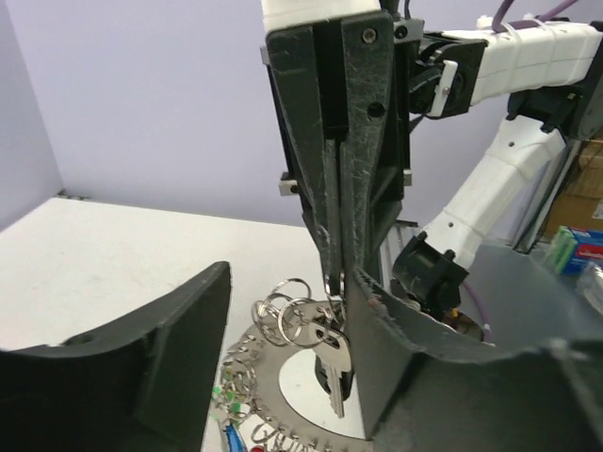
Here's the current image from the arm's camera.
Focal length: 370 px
* **the spot at pixel [566, 307] rearward offset from the spot at pixel [324, 183]:** 46cm.
* **depth reading for the spot at pixel [194, 285]:** 12cm.
* **point-to-point distance the spot at pixel [566, 307]–the spot at pixel [48, 214]:** 101cm.
* **the spot at pixel [48, 214] z-depth:** 77cm.
